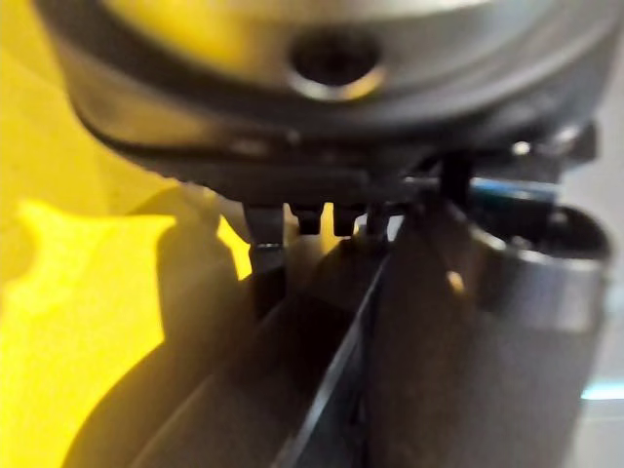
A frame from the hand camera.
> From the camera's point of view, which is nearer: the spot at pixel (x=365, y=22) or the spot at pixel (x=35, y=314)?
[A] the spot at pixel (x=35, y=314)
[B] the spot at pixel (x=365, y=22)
B
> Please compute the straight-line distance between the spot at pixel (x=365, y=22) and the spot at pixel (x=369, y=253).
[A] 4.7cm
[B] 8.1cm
B
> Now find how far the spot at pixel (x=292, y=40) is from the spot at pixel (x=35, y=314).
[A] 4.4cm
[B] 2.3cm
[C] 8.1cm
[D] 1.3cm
C
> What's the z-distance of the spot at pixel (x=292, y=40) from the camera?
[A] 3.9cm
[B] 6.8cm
A
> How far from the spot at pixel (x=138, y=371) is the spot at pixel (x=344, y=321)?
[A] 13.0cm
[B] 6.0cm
B
